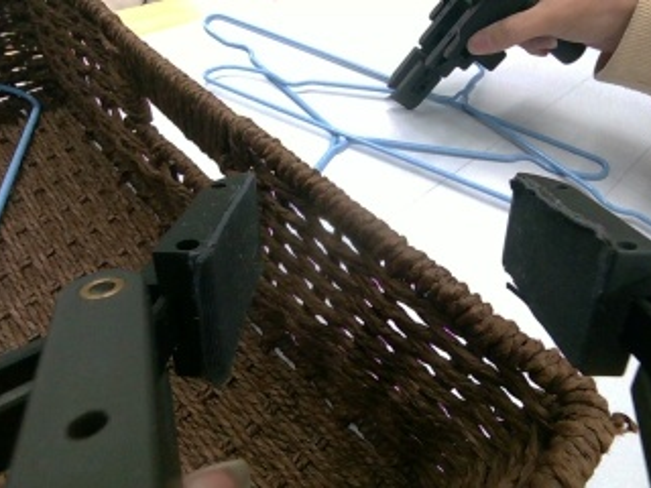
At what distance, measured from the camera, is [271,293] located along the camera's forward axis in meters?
0.197

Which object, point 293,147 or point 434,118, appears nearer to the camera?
point 293,147

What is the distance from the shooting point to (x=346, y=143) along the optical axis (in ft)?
1.097

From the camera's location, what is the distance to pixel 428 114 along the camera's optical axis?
37.1 cm

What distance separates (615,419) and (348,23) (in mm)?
464

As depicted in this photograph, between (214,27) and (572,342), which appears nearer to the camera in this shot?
(572,342)

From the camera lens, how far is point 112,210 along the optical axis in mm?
272

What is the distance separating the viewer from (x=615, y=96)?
1.390ft

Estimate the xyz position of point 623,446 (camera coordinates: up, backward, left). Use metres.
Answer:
(-0.100, -0.206, -0.147)

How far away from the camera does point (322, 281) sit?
0.165 meters

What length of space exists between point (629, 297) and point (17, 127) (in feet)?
1.190

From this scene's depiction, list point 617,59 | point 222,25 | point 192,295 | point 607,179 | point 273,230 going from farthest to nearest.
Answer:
point 222,25 → point 607,179 → point 617,59 → point 273,230 → point 192,295

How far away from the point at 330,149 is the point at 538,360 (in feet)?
0.810

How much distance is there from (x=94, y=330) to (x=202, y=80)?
1.138ft

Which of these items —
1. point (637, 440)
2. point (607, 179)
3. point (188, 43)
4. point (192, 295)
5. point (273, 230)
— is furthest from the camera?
point (188, 43)

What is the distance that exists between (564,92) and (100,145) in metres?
0.412

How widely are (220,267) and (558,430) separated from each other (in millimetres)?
83

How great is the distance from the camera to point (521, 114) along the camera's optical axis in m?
0.385

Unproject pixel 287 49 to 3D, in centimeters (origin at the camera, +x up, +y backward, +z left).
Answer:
(18.3, -41.7, 3.5)

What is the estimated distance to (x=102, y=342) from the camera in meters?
0.064

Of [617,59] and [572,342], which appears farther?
[617,59]

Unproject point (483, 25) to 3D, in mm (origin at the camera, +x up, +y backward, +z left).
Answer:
(153, -299, -110)

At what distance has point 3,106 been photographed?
1.026ft
